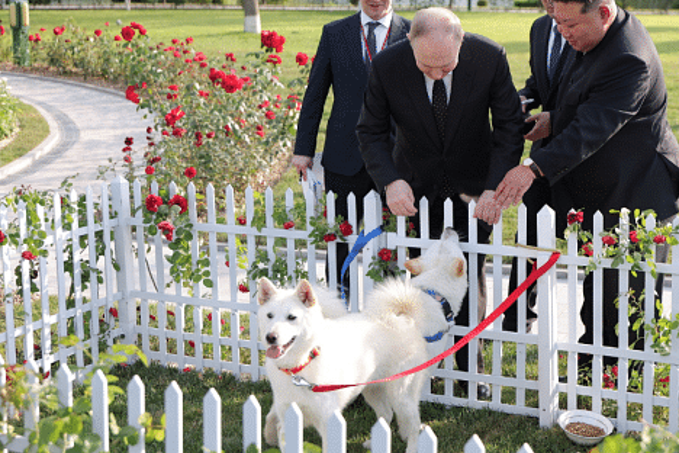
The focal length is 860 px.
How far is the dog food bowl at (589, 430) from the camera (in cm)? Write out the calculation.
Opposite edges: (559, 426), (613, 426)
Real size ~ 24.2 cm
Size in pixels = 613 - 559 = 54 px
Distance from the camera = focal length * real size / size in pixels = 860 * 24.2 / 54 = 385.4 cm
